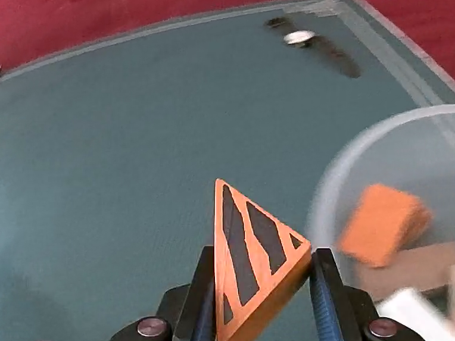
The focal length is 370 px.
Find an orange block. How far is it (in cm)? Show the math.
Location: (261, 259)
Edges: (214, 268), (307, 268)
Span in pixels = 307 - 214 = 93 px
Actual span ≈ 2.8 cm
Depth = focal length × actual span / span in pixels = 370 × 2.8 / 93 = 11.1 cm
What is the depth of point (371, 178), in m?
0.228
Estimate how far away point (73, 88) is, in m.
0.431
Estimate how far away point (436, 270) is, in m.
0.176
